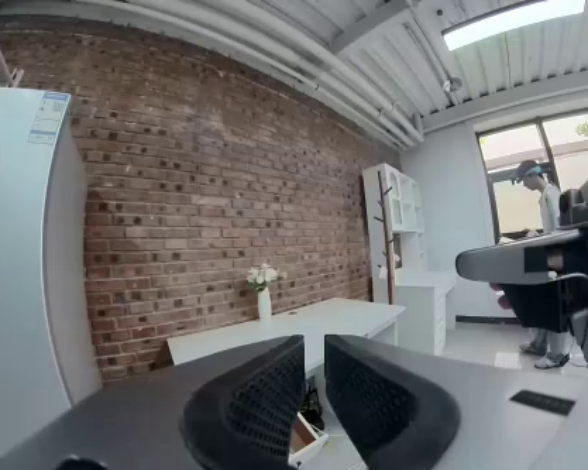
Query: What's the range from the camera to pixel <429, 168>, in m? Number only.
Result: 2.69
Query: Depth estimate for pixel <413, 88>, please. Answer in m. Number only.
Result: 2.09
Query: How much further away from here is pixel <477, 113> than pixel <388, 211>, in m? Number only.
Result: 0.40
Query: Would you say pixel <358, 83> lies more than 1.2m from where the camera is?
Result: yep
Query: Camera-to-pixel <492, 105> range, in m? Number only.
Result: 1.87
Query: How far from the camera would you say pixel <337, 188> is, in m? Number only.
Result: 1.90
